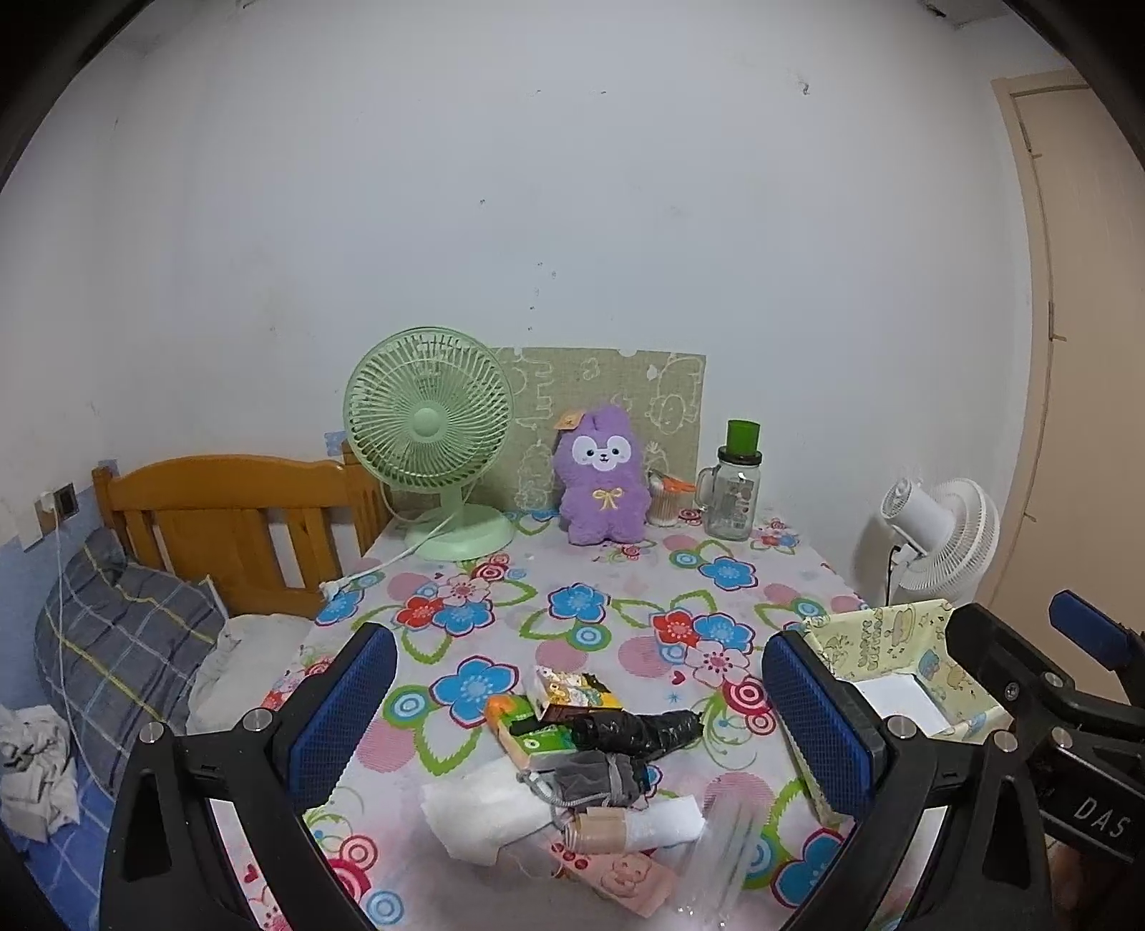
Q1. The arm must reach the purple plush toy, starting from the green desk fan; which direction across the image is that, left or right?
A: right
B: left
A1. A

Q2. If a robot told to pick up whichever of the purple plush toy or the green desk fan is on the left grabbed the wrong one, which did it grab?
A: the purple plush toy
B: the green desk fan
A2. A

